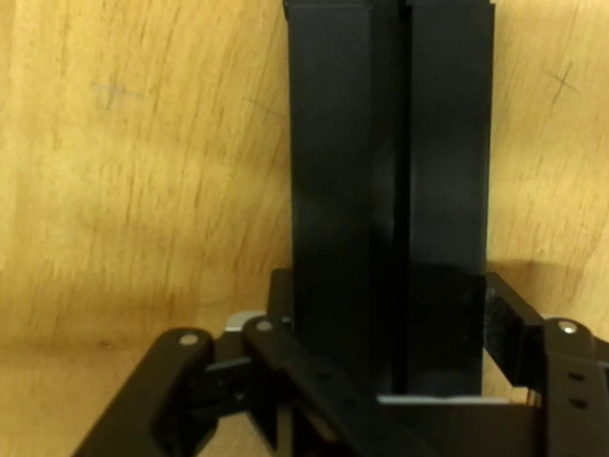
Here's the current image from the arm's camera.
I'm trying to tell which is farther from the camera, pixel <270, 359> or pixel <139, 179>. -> pixel <139, 179>
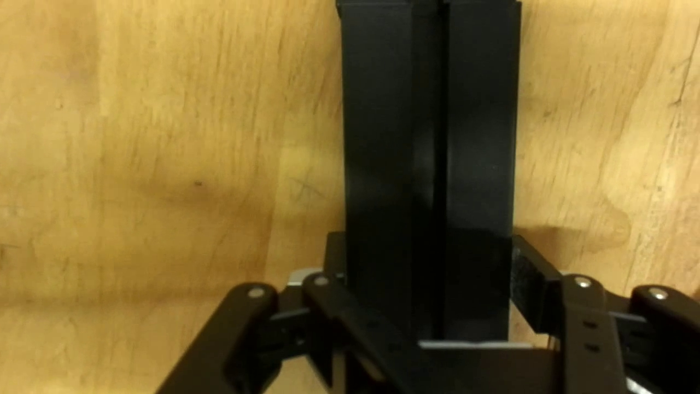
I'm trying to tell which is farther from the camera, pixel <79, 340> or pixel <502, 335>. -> pixel <79, 340>
